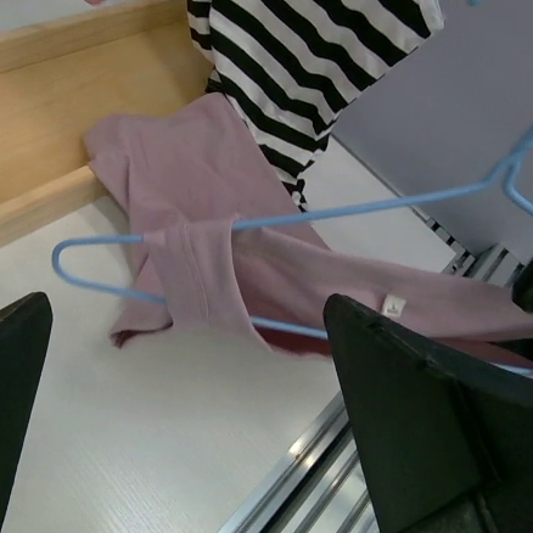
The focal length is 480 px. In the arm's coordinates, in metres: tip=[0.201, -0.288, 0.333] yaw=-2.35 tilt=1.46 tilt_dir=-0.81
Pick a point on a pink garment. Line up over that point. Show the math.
Pink garment: at (189, 172)
Spot straight below the gripper: (88, 471)
Error right in the picture ≈ 0.066 m
Error up in the picture ≈ 0.306 m
Picture right, in the arm's axes = (cos(yaw), sin(yaw)) = (cos(-2.35), sin(-2.35)) = (-0.703, -0.711)
Picture up, in the arm's axes = (-sin(yaw), cos(yaw)) = (0.711, -0.703)
Move = error right * picture right + error up * picture up = 0.066 * (-0.703, -0.711) + 0.306 * (0.711, -0.703) = (0.171, -0.262) m
Goal = tip + move = (0.201, -0.288) + (0.171, -0.262) = (0.372, -0.550) m
Length of the move = sqrt(0.171^2 + (-0.262)^2) = 0.313 m
Lined up before moving (within 0.02 m)? 0.313 >= 0.02, so no
